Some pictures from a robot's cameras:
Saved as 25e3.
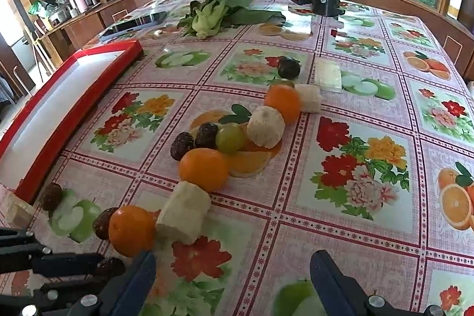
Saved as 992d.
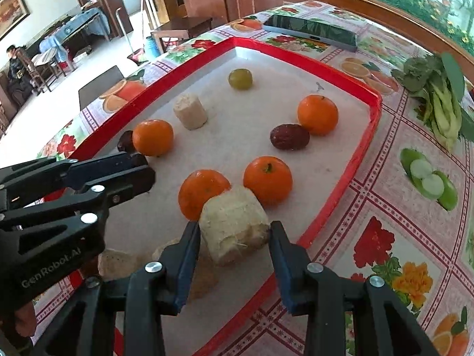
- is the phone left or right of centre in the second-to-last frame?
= left
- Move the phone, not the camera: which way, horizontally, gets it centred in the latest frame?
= left
